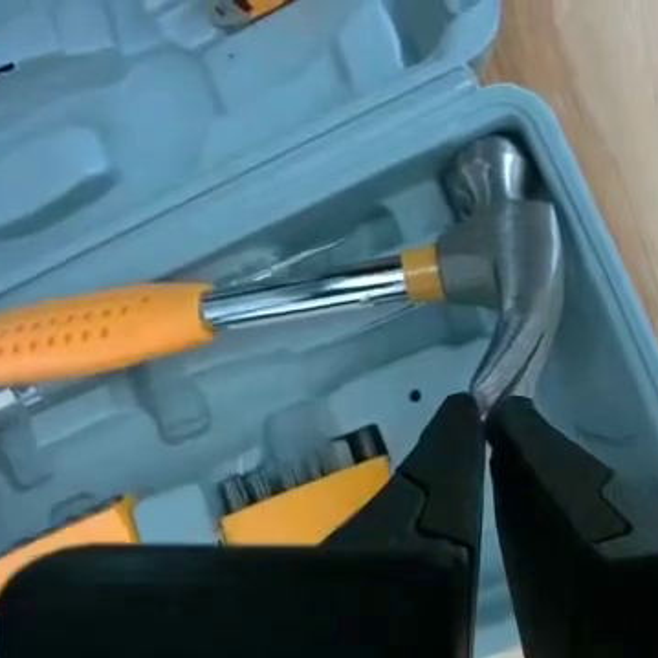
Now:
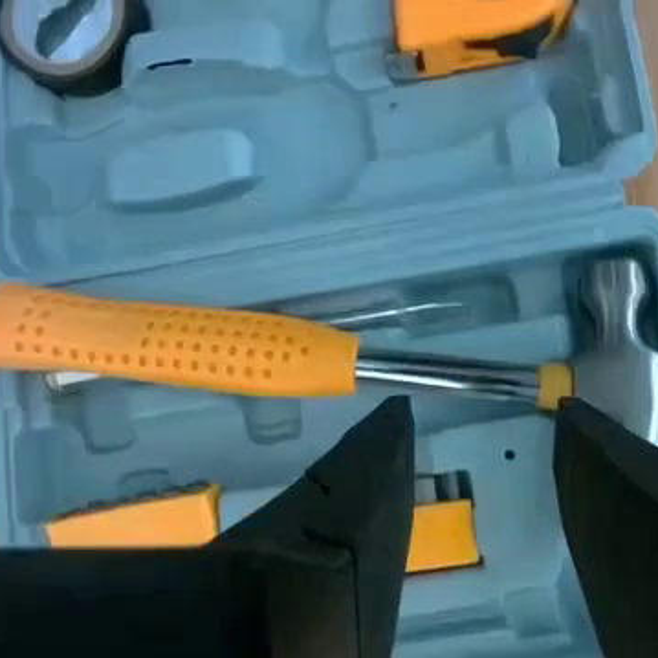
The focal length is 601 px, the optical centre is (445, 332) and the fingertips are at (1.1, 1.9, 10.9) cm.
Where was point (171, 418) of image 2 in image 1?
[81, 437]
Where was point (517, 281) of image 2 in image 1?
[393, 204]
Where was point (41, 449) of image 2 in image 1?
out of view
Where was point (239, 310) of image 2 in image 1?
[94, 293]
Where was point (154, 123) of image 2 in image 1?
[5, 144]
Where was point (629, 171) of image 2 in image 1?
[472, 50]
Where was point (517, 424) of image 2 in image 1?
[418, 360]
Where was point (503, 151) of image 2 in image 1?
[342, 67]
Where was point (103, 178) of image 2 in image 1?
out of view
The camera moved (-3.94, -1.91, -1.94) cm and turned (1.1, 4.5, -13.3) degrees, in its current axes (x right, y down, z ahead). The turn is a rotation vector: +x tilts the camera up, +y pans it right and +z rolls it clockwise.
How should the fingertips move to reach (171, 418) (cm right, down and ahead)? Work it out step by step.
In image 1: (81, 437)
Lens distortion: small
With the camera's turn undone = (81, 437) rotated by (-1.1, -4.5, 13.3) degrees = (-4, 358)
Parallax in x = -4 - 171 = -175 px
Pixels from centre = -4 - 445 = -449 px
Depth = (focal length · move right - pixels from centre · move ahead) / parallax = (601 · (-3.94) - (-449) · (-1.94)) / (-175) = (-2367.94 - 871.06) / (-175) = -3239 / (-175) = 18.5 cm
Right of the camera = (x - centre x) · depth / focal length = (171 - 445) · 18.5 / 601 = -8.4 cm
Down from the camera = (y - centre y) · depth / focal length = (418 - 332) · 18.5 / 601 = 2.6 cm
Offset = (right, down, depth) - fingertips = (-8.4, 2.6, 18.5) - (1.1, 1.9, 10.9) = (-9.5, 0.7, 7.6) cm
If I closed now, would that point be between the fingertips? no
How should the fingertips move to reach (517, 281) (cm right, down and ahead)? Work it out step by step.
In image 1: (393, 204)
Lens distortion: small
With the camera's turn undone = (393, 204) rotated by (-1.1, -4.5, 13.3) degrees = (376, 201)
Parallax in x = 376 - 517 = -141 px
Pixels from centre = 376 - 445 = -69 px
Depth = (focal length · move right - pixels from centre · move ahead) / parallax = (601 · (-3.94) - (-69) · (-1.94)) / (-141) = (-2367.94 - 133.86) / (-141) = -2501.8 / (-141) = 17.7 cm
Right of the camera = (x - centre x) · depth / focal length = (517 - 445) · 17.7 / 601 = 2.1 cm
Down from the camera = (y - centre y) · depth / focal length = (281 - 332) · 17.7 / 601 = -1.5 cm
Offset = (right, down, depth) - fingertips = (2.1, -1.5, 17.7) - (1.1, 1.9, 10.9) = (1.0, -3.4, 6.8) cm
If I closed now, would that point be between the fingertips? no
